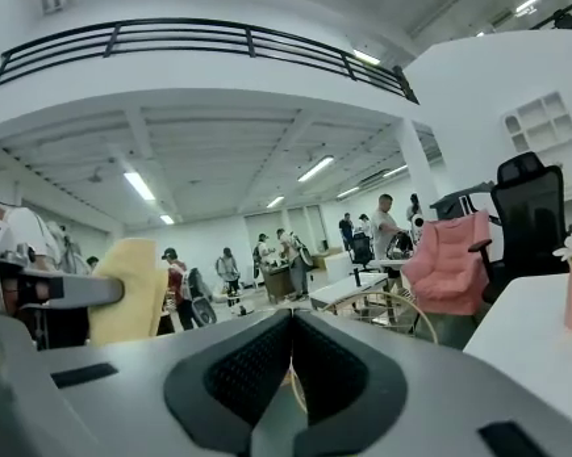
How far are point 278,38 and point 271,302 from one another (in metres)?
4.937

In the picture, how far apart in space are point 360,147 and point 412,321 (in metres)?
3.507

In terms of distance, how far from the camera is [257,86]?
4.940 ft

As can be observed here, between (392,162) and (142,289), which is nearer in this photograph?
(142,289)

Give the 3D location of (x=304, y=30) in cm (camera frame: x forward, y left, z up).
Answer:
(244.2, -28.7, 341.9)

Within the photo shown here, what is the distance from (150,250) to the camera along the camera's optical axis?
20.0 cm

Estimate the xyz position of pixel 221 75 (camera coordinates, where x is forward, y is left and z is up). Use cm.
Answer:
(138.6, 58.2, 132.1)

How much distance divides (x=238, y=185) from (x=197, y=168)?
1423mm

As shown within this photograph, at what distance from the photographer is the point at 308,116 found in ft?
7.034

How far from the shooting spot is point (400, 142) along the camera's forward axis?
2639 millimetres

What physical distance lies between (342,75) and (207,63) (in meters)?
1.972

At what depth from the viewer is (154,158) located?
2165mm

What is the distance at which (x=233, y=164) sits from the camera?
3422 millimetres

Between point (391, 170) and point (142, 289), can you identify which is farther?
point (391, 170)

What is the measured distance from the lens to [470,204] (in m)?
1.631

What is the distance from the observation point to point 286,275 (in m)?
4.550

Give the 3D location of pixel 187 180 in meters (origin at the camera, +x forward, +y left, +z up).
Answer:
(3.559, 1.932, 0.905)

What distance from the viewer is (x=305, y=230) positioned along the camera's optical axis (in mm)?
5818

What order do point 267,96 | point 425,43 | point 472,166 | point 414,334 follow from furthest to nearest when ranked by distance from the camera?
point 425,43
point 472,166
point 267,96
point 414,334

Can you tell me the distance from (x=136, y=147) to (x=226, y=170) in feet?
5.588

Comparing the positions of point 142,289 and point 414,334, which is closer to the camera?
point 142,289

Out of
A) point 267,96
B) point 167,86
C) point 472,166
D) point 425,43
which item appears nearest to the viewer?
point 167,86

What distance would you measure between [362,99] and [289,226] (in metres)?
4.012
